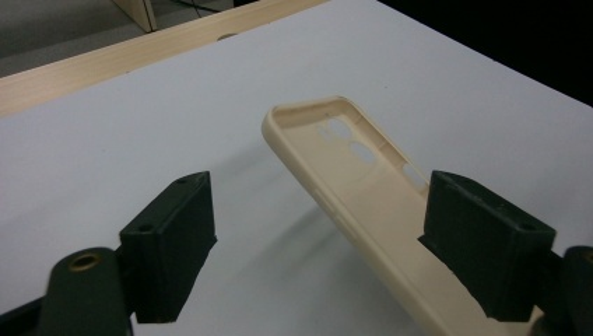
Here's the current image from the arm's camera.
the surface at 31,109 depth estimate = 28.4 cm
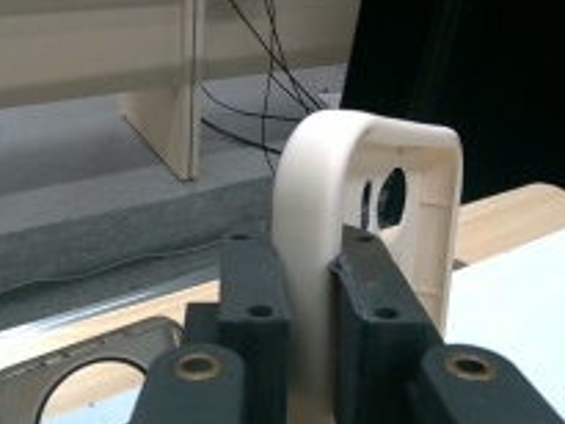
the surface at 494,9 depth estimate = 140.1 cm
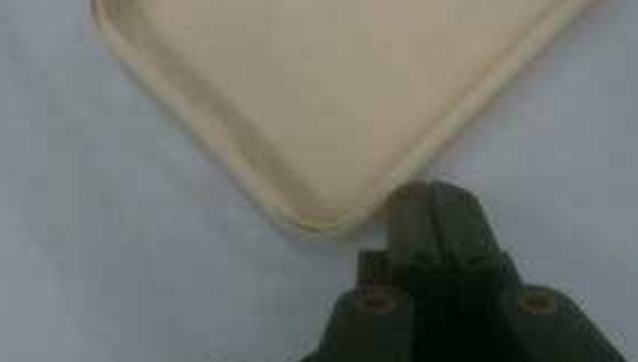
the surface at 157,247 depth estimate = 12.2 cm
